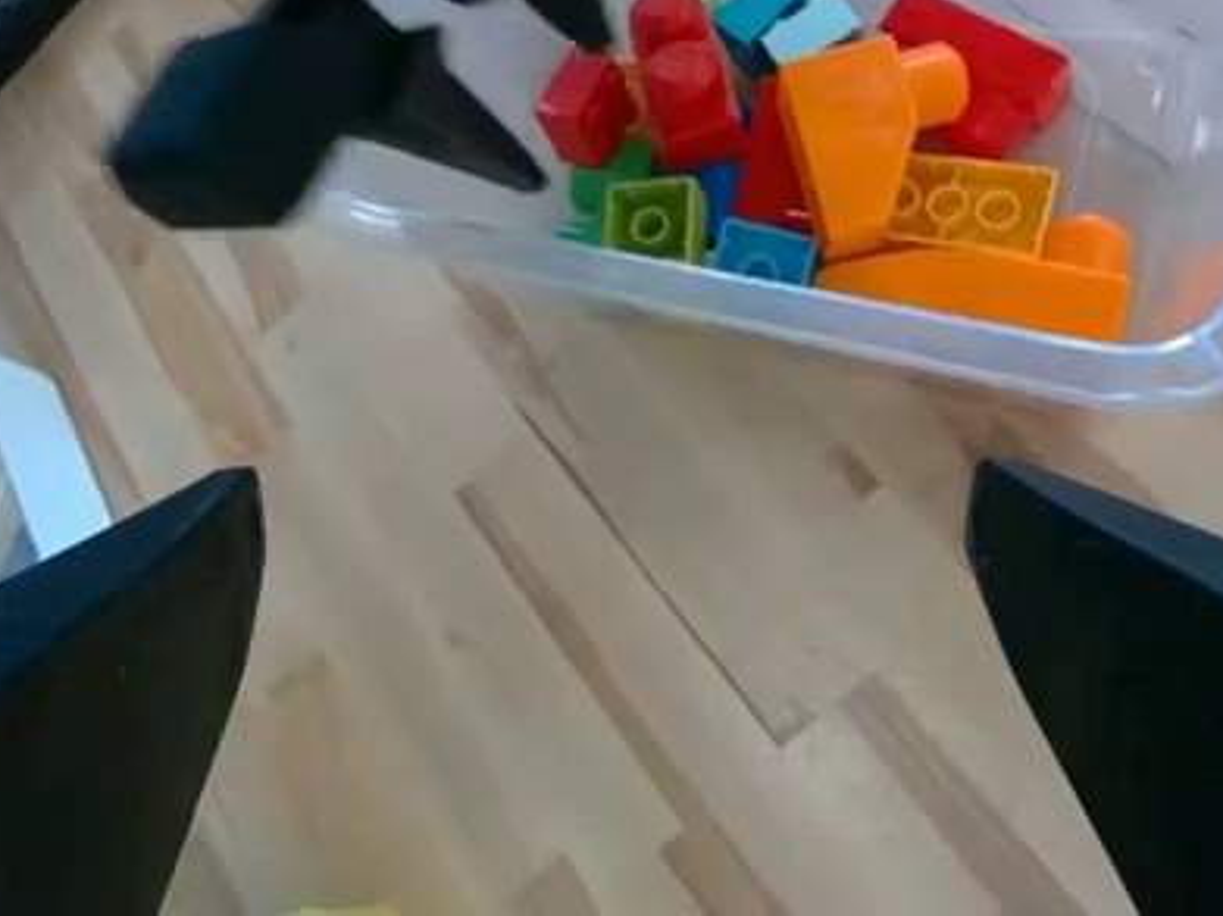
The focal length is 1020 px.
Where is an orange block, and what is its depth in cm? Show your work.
Position in the image: (1005, 289)
Edges: (842, 262), (1126, 307)
Span in pixels = sqrt((1126 - 842)^2 + (307 - 262)^2) = 288 px
Actual span ≈ 8.5 cm
Depth = focal length * actual span / span in pixels = 1020 * 8.5 / 288 = 30.1 cm
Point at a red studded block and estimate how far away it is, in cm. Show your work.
Position in the image: (686, 70)
Edges: (641, 83), (727, 63)
Span in pixels = sqrt((727 - 641)^2 + (83 - 63)^2) = 88 px
Actual span ≈ 3.0 cm
Depth = focal length * actual span / span in pixels = 1020 * 3.0 / 88 = 34.8 cm
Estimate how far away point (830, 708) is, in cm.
34.5
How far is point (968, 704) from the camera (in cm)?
32.8
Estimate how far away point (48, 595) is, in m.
0.075
